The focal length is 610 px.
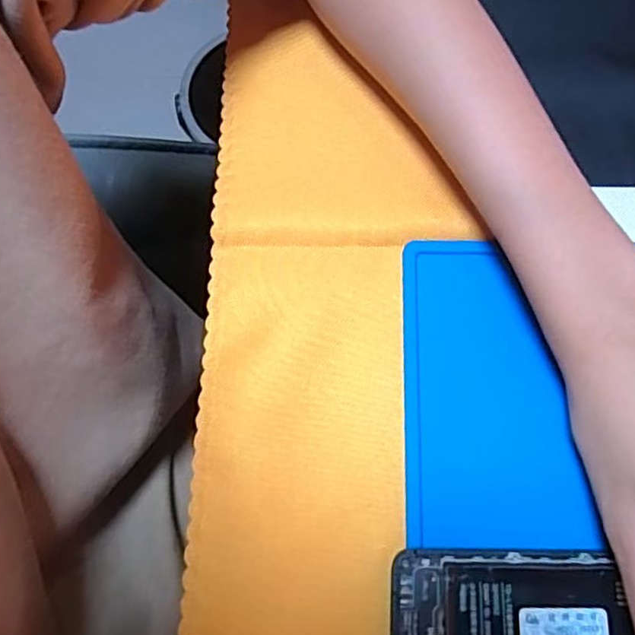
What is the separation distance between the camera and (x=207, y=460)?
0.24 metres

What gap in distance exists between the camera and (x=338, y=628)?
219 millimetres

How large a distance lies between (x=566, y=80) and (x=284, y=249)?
0.16 metres

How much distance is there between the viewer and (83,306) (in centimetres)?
26.7

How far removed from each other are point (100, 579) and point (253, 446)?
155 millimetres

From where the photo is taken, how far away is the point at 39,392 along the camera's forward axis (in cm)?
29.7

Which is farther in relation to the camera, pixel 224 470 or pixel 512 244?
pixel 224 470

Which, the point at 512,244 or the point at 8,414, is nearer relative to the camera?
the point at 512,244

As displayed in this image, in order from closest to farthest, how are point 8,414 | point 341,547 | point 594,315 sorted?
1. point 594,315
2. point 341,547
3. point 8,414

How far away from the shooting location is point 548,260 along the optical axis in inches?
8.31

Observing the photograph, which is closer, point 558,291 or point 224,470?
point 558,291

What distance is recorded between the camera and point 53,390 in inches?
11.78

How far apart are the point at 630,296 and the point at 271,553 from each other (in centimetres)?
15.8

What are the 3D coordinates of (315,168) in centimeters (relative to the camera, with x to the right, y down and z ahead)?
(0.1, -6.8, 27.6)

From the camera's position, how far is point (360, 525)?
23.0 cm

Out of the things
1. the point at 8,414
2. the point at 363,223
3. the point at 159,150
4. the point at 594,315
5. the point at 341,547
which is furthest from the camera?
the point at 159,150

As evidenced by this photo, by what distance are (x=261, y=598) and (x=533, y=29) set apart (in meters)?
0.28

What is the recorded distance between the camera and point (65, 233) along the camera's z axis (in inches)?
9.61

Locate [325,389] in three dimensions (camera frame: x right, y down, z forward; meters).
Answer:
(0.005, 0.028, 0.245)

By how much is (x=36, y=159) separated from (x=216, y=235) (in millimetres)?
74

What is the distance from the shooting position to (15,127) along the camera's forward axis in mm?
213

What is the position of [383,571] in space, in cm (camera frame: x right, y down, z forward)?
(2.5, 9.0, 22.4)

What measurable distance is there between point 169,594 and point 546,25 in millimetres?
356
